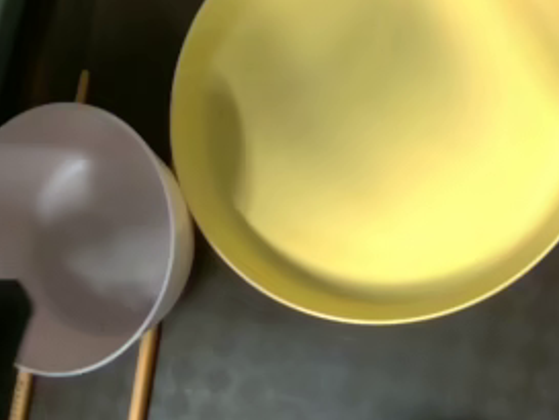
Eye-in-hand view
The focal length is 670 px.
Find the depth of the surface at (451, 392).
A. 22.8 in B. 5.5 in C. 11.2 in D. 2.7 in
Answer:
C.
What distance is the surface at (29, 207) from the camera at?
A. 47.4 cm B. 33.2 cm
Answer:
B.
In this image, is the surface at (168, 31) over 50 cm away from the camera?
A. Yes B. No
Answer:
B.
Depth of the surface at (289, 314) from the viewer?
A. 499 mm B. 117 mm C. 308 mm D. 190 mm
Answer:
C.
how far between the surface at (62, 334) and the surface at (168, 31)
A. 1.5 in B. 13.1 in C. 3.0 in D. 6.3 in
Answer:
D.
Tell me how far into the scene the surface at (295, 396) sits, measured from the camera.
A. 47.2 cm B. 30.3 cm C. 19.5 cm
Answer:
B.
